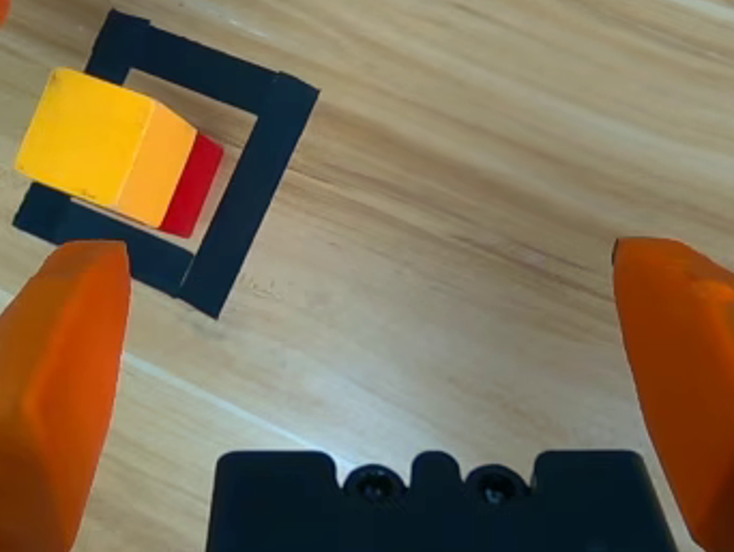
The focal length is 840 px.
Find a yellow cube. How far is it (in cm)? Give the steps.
Position in the image: (104, 140)
Edges: (35, 116), (181, 174)
Span in pixels = √((181 − 35)² + (174 − 116)²) = 157 px
True span ≈ 5.2 cm
Distance = focal length × true span / span in pixels = 840 × 5.2 / 157 = 27.8 cm
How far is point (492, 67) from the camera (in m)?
0.33
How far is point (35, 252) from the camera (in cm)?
35.8
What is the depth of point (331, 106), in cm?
34.4
